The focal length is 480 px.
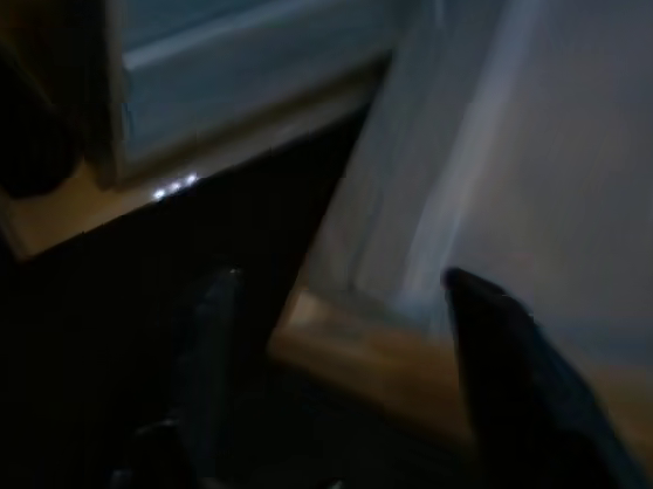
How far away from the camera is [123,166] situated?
61.1 cm

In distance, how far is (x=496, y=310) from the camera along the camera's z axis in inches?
3.63

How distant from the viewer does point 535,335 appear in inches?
3.36

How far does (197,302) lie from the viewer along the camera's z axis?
0.09m

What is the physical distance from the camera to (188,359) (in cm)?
8.0

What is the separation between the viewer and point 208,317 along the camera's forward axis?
9.1 cm

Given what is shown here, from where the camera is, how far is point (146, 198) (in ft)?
2.18

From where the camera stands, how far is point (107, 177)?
0.64 meters
